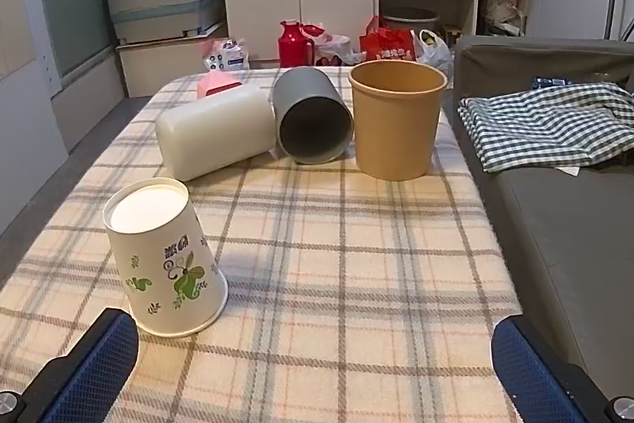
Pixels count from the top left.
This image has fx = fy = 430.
Which would be the incorrect pick if the instruction was 'take the one on the right in this view', the grey cup at column 315, row 124 or the white cup at column 177, row 289? the white cup
Which word wrongly describes where the grey cup at column 315, row 124 is relative to the white cup at column 177, row 289, right or left? left
Treating the image as a 2D array with row 0 at the bottom, is the white cup at column 177, row 289 in a lower-numbered row than the grey cup at column 315, row 124? yes
